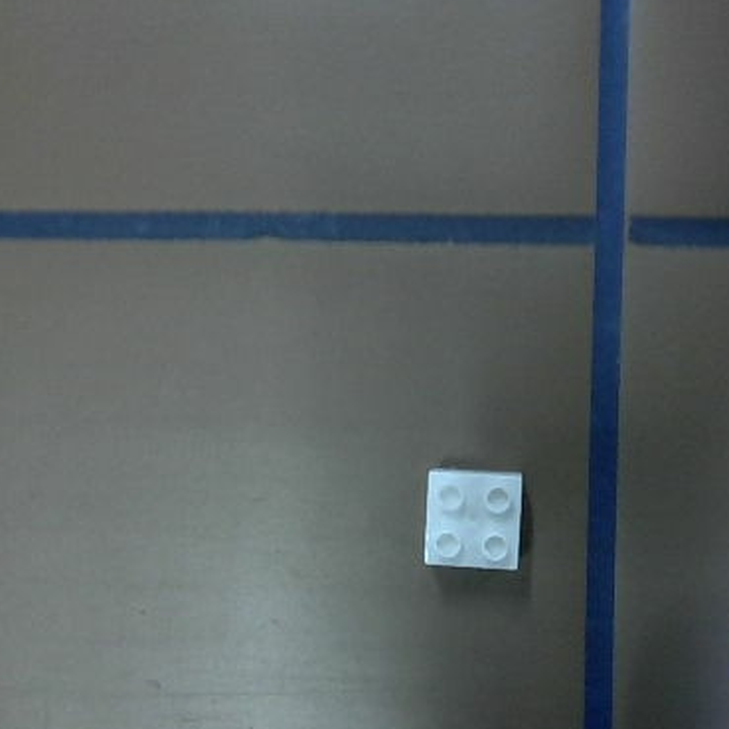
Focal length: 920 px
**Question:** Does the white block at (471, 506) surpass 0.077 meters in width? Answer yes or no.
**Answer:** No.

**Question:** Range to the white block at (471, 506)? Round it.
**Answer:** Roughly 0.32 meters.

